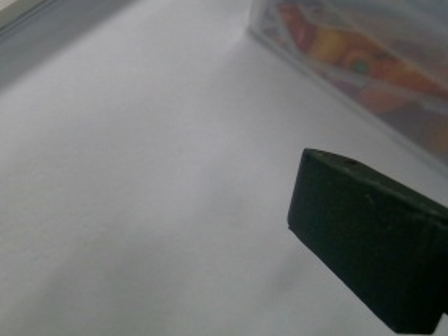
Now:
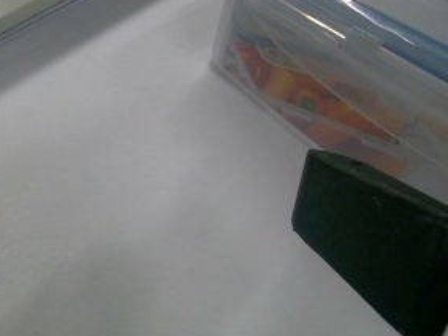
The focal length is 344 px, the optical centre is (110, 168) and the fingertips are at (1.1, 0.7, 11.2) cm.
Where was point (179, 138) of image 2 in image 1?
[214, 111]
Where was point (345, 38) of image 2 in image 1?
out of view
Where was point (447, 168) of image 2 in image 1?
out of view
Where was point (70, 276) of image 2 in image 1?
[103, 253]
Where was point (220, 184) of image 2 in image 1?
[259, 158]
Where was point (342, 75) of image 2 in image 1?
[403, 31]
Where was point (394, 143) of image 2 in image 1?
out of view
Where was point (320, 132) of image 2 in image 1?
[373, 97]
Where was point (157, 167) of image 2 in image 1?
[191, 141]
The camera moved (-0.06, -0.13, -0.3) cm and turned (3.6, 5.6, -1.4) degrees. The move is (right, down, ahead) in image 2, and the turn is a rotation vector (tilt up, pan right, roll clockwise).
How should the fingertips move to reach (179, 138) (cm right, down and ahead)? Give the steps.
Match in image 1: (214, 111)
Lens distortion: small
With the camera's turn undone = (214, 111) rotated by (-3.6, -5.6, 1.4) degrees = (179, 136)
Parallax in y = 136 - 138 = -2 px, too small to triangulate
Estimated depth ≈ 17.4 cm
Right of the camera = (x - centre x) × depth / focal length = (179 - 110) × 17.4 / 344 = 3.5 cm
Down from the camera = (y - centre y) × depth / focal length = (138 - 168) × 17.4 / 344 = -1.5 cm
Offset = (right, down, depth) - fingertips = (3.5, -1.5, 17.4) - (1.1, 0.7, 11.2) = (2.4, -2.2, 6.2) cm
Is that point where the fingertips would close? no
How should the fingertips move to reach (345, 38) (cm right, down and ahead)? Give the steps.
Match in image 1: out of view, so can't triangulate
Estimated depth ≈ 13.0 cm
Right of the camera = (x - centre x) × depth / focal length = (345 - 110) × 13.0 / 344 = 8.9 cm
Down from the camera = (y - centre y) × depth / focal length = (38 - 168) × 13.0 / 344 = -4.9 cm
Offset = (right, down, depth) - fingertips = (8.9, -4.9, 13.0) - (1.1, 0.7, 11.2) = (7.8, -5.6, 1.8) cm
Is that point where the fingertips would close? no
